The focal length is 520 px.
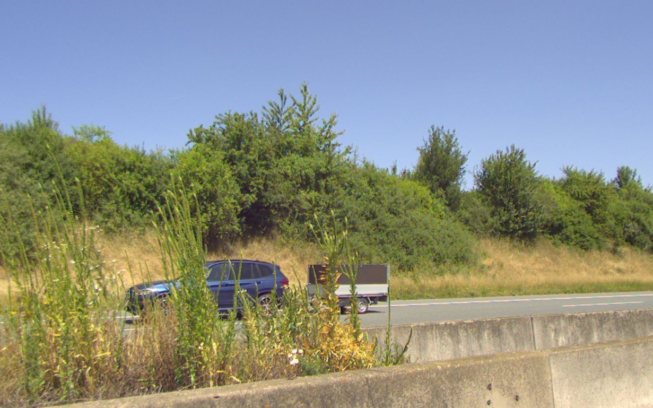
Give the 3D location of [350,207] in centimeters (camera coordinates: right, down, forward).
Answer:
(145, 24, 3162)

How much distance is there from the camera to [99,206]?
25.8 metres

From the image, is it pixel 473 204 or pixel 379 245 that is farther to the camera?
pixel 473 204

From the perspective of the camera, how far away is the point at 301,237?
30.4 meters

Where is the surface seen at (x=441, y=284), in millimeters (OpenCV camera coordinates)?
(6106, 4145, 27773)

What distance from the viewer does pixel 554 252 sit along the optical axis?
42.3 m

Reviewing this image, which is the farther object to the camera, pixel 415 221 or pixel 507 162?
pixel 507 162

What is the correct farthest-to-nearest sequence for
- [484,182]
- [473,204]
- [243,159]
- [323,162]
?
[484,182], [473,204], [323,162], [243,159]

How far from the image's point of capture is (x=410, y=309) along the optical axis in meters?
17.0

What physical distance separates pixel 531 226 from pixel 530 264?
5150 millimetres

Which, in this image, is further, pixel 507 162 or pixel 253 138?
pixel 507 162

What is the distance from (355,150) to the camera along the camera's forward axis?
40.4 meters

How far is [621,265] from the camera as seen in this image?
44.6 metres

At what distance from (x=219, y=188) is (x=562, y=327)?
21.8 meters

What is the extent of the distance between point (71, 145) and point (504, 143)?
32714mm

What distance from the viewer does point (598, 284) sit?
1371 inches

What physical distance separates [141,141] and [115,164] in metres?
2.21

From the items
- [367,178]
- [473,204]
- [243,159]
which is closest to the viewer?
[243,159]

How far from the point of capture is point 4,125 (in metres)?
28.2

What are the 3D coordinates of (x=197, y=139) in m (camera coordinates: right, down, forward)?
(-7.29, -3.44, 29.45)

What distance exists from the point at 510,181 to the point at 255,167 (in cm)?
2279

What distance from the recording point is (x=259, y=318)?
12.2 ft

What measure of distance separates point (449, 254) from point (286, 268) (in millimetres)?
30722
